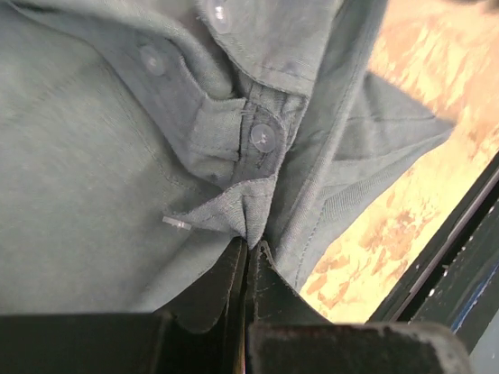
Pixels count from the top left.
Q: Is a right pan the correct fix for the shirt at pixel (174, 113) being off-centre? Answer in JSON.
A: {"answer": "no"}
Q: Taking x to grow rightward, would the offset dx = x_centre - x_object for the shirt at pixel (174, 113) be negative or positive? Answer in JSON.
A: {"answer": "positive"}
